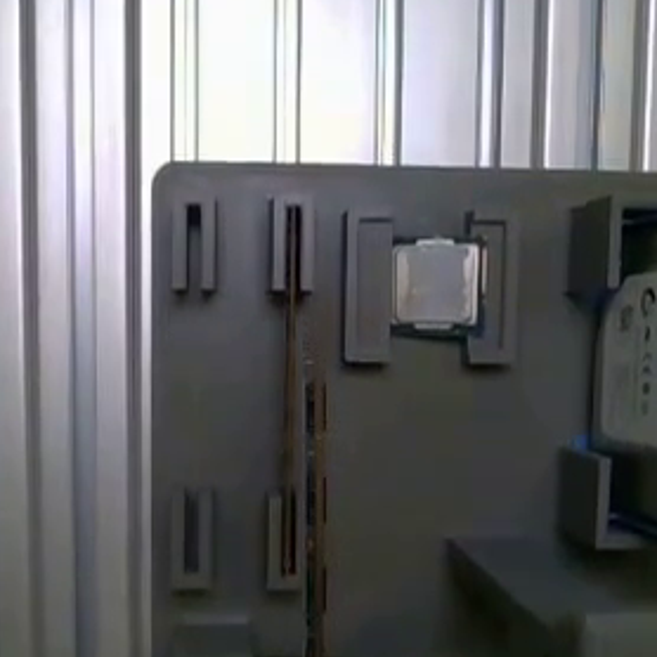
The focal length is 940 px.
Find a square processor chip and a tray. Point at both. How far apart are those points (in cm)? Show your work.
Square processor chip: at (436, 284), depth: about 34.9 cm
Tray: at (436, 478), depth: about 36.4 cm
Offset in the image plane: about 7.3 cm
Depth offset = 36.4 - 34.9 = 1.5 cm
Straight-line distance = sqrt(offset in the image plane^2 + depth offset^2) = sqrt(7.3^2 + 1.5^2) = 7.5 cm
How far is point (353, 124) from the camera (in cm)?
35.5
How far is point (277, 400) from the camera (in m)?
0.358
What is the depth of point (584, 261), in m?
0.341
